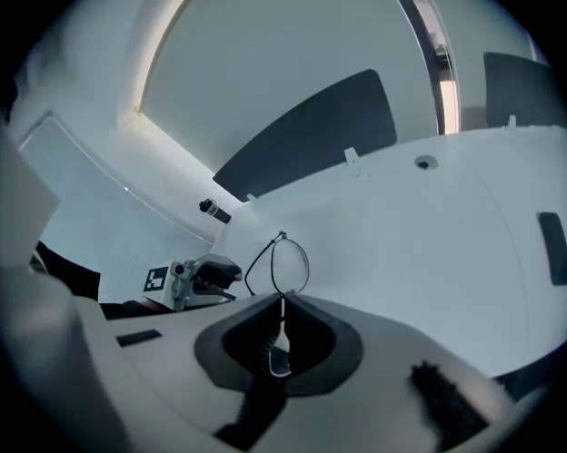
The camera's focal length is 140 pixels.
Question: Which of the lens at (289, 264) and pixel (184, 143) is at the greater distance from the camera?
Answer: pixel (184, 143)

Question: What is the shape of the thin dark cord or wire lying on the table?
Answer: A loop

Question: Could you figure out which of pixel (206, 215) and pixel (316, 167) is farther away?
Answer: pixel (206, 215)

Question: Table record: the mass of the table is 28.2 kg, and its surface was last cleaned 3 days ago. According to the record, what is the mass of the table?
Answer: The mass of the table is 28.2 kg.

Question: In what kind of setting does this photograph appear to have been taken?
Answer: Indoors, at a table

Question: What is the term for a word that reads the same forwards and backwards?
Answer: A palindrome

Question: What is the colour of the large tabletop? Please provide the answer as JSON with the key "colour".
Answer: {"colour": "white"}

